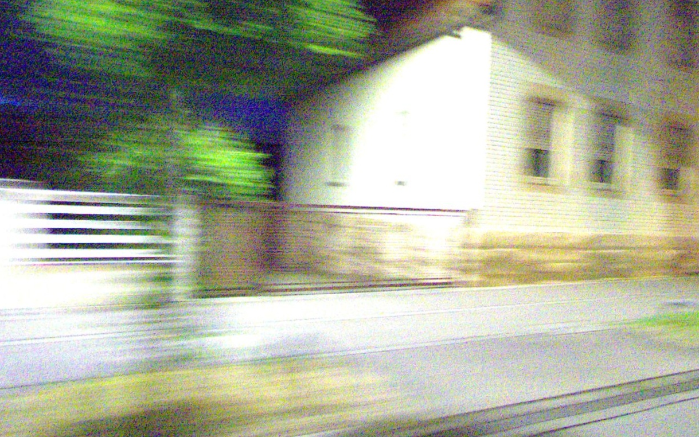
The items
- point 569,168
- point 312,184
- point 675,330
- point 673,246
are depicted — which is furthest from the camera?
point 312,184

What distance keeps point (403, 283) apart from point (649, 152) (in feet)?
21.7

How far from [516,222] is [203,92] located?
25.6ft

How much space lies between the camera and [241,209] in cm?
852

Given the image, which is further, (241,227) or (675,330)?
(241,227)

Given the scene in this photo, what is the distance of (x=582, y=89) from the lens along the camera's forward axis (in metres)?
11.0

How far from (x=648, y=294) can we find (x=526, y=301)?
2.59 metres

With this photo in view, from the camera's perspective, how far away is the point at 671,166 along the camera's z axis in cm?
1252

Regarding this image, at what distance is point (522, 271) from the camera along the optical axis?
1048 centimetres

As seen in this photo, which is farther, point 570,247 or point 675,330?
point 570,247

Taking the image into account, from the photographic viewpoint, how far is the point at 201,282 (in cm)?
433

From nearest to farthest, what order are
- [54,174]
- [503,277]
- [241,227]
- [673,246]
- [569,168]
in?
[241,227]
[503,277]
[569,168]
[673,246]
[54,174]

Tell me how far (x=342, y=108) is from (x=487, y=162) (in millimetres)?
6043

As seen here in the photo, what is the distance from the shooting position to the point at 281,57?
4.10 meters

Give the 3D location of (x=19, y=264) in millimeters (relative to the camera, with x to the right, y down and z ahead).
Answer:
(-3904, 530, 7364)

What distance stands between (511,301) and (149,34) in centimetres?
623

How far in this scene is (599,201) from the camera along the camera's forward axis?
1131 centimetres

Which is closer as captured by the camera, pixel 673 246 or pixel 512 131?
pixel 512 131

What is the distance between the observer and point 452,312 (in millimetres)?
7437

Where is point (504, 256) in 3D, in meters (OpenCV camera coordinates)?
(2.88, 0.69, 10.22)

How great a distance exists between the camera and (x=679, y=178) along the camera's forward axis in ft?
40.9

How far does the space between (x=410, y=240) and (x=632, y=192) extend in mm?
5584

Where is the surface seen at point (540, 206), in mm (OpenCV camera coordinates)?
(3727, -232, 10636)
